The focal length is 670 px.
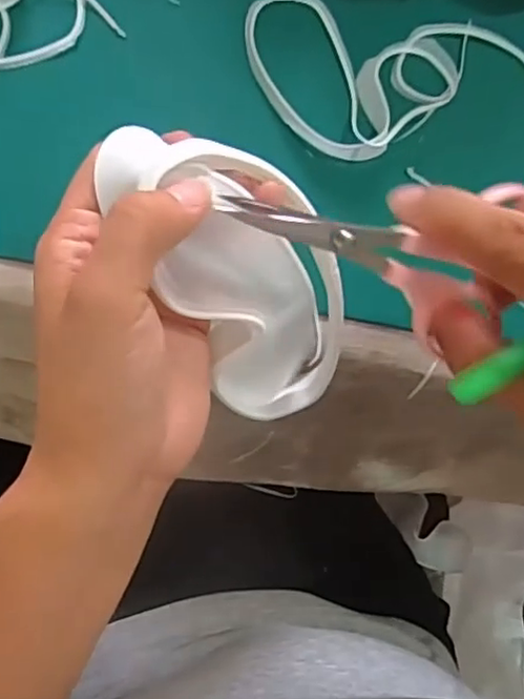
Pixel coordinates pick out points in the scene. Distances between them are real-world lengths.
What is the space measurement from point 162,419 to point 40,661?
0.13 metres

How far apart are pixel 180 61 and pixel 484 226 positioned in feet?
0.66

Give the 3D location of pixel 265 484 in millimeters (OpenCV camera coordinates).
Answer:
(1, 81, 389)

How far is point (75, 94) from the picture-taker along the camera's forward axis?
332 millimetres

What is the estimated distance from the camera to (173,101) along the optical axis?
0.34 meters

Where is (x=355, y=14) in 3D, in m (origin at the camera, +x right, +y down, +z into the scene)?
(0.044, -0.157, 0.337)

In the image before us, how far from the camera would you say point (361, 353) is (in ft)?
1.02

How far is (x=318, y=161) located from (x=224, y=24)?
0.08 metres

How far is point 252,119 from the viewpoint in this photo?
333 millimetres

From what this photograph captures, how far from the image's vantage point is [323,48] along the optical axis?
334 millimetres

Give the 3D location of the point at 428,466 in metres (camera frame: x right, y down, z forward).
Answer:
(0.107, 0.078, 0.433)

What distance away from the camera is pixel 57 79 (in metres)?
0.33

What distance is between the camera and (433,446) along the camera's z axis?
42.9 centimetres

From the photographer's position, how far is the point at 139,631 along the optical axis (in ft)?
1.15

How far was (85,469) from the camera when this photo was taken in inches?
8.21

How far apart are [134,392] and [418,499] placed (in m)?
0.44

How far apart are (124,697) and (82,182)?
0.814ft

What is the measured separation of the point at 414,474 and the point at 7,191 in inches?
11.38
